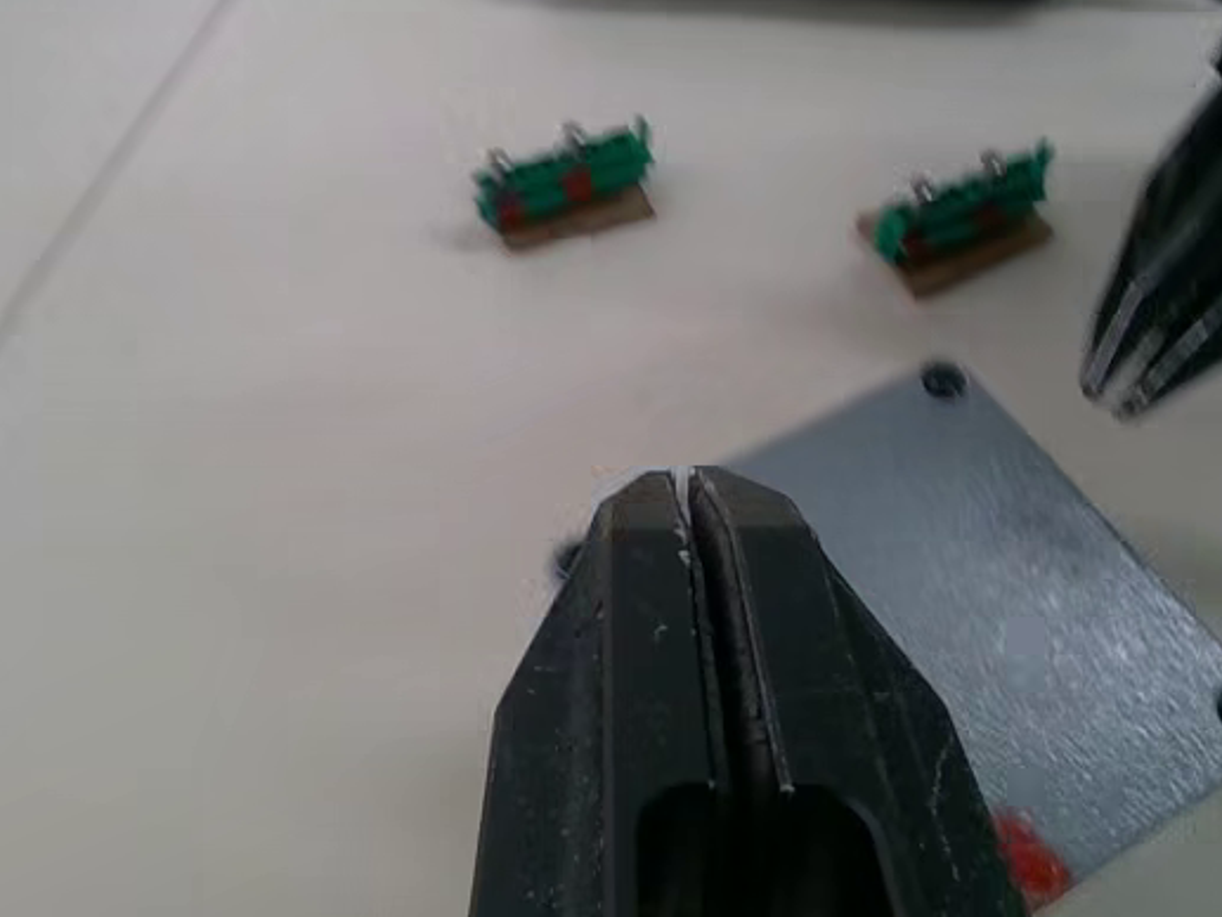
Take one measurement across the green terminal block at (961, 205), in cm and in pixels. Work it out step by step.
True size ≈ 4.4 cm
Opposite edges: (874, 238), (1045, 175)
Apparent size = sqrt((1045 - 874)^2 + (238 - 175)^2) = 182 px
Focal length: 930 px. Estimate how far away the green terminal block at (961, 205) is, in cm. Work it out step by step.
Distance from the camera = focal length * true size / apparent size = 930 * 4.4 / 182 = 22.5 cm
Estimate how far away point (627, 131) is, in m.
0.230
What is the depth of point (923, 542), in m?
0.151
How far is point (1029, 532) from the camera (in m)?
0.151
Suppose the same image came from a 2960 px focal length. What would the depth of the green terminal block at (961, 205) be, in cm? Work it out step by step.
Distance from the camera = focal length * true size / apparent size = 2960 * 4.4 / 182 = 71.6 cm
